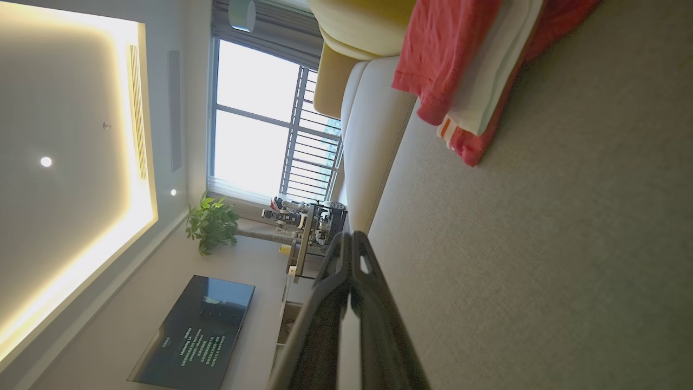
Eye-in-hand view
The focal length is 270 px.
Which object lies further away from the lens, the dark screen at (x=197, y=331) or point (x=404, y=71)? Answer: The dark screen at (x=197, y=331)
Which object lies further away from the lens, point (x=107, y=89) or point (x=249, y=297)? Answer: Point (x=249, y=297)
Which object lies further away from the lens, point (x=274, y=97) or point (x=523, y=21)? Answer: Point (x=274, y=97)
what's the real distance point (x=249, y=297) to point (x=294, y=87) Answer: 2.87 meters
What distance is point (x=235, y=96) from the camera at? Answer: 3.84 meters
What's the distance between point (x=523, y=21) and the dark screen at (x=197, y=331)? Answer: 3.11 meters
